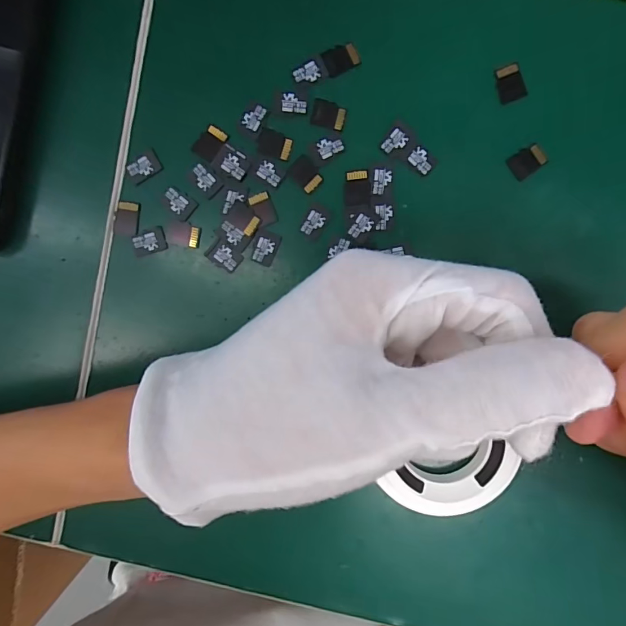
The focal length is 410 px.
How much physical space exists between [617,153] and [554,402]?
0.139 m

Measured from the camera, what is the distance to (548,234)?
0.179 meters

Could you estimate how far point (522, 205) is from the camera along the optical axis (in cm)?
17.8

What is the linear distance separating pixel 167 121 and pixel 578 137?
0.585 ft

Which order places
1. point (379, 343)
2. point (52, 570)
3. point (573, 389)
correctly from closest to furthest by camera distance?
point (573, 389), point (379, 343), point (52, 570)

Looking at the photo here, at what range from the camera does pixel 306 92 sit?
0.177m

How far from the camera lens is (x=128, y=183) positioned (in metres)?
0.183

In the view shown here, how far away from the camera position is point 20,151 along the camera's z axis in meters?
0.181

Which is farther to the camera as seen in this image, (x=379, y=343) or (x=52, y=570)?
(x=52, y=570)

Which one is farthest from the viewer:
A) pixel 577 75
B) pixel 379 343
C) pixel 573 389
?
pixel 577 75

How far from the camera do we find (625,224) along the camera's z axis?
0.588 ft

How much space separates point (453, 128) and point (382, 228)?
52 mm

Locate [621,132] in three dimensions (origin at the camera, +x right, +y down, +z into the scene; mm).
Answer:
(132, -77, 174)

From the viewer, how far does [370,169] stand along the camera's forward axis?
0.587 ft

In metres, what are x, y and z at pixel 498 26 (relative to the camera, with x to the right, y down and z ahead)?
(0.078, -0.121, 0.172)

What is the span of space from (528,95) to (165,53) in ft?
0.518

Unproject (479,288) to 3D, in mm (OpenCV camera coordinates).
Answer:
(47, -7, 114)

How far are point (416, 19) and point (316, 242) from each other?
0.101 metres

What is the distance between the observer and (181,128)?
0.179 meters

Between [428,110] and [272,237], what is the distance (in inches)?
3.42

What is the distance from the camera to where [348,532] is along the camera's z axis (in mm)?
303

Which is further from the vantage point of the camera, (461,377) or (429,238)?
(429,238)
